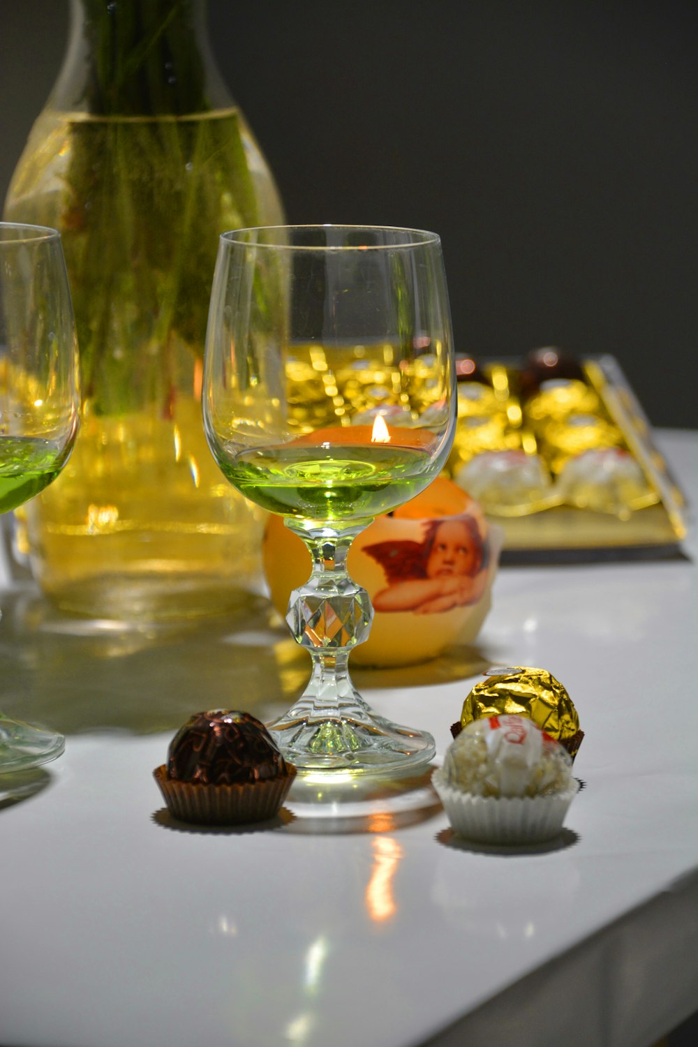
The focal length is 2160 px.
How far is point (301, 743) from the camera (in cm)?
56.0
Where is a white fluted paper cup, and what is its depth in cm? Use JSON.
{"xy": [503, 814], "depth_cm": 50.0}
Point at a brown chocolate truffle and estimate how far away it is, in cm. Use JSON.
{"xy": [224, 770], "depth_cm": 51.1}
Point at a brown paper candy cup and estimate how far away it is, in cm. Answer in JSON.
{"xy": [224, 799], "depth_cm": 51.4}
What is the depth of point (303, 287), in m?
0.55
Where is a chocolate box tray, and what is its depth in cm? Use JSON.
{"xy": [587, 523], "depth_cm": 77.9}
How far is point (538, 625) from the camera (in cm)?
69.6
